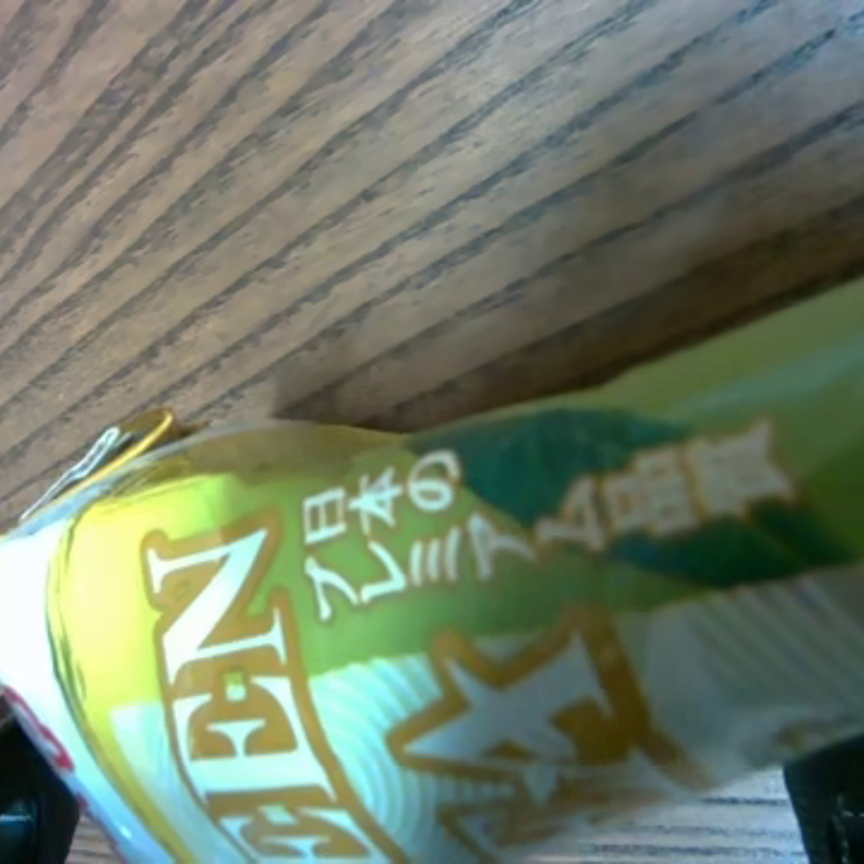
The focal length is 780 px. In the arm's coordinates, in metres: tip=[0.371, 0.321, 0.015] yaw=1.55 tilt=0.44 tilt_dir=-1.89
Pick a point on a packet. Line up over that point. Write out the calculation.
Packet: pixel (358, 646)
Where the gripper would land: (501, 620)
Error right in the picture ≈ 0.006 m, ignoring height (the point only appears left of the landing spot because of the viewpoint)
Error up in the picture ≈ 0.027 m, ignoring height (the point only appears below the landing spot because of the viewpoint)
Picture right, in the arm's axes = (cos(yaw), sin(yaw)) = (cos(1.55), sin(1.55)) = (0.021, 1.000)
Picture up, in the arm's axes = (-sin(yaw), cos(yaw)) = (-1.000, 0.021)
Move = error right · picture right + error up · picture up = 0.006 · (0.021, 1.000) + 0.027 · (-1.000, 0.021) = (-0.027, 0.007) m
New position = tip + move = (0.371, 0.321) + (-0.027, 0.007) = (0.344, 0.328) m
Length of the move = √((-0.027)² + 0.007²) = 0.028 m
Lined up to begin with (within 0.02 m)? 0.028 ≥ 0.02, so no
